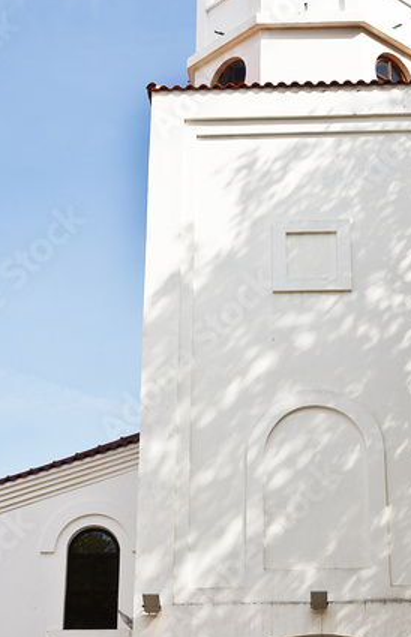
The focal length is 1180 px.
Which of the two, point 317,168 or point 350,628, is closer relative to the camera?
point 350,628

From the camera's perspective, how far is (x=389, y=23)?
1796 cm

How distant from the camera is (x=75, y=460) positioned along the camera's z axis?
17.6 metres

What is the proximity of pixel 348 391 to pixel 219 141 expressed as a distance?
13.4 feet

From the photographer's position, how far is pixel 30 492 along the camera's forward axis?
17.6 metres

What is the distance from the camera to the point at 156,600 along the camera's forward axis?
1387cm

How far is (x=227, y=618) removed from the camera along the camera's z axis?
13891 millimetres

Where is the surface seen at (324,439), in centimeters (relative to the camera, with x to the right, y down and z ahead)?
(151, 154, 1486)

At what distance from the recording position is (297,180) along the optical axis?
1630 cm

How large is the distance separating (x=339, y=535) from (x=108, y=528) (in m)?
4.30

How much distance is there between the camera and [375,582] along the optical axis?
45.8 ft

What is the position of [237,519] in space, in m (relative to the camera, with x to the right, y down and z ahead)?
(0.40, 2.47, 14.47)

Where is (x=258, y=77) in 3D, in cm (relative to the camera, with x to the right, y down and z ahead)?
(79, -353, 1745)

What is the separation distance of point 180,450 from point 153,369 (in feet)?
3.75

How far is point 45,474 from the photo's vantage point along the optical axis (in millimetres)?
17554

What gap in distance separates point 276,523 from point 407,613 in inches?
76.0

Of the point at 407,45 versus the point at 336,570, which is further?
the point at 407,45

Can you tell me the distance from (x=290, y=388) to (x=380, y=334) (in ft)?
4.60

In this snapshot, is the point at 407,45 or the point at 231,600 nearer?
the point at 231,600

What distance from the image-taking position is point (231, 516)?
47.5ft

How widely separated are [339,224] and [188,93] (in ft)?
9.49
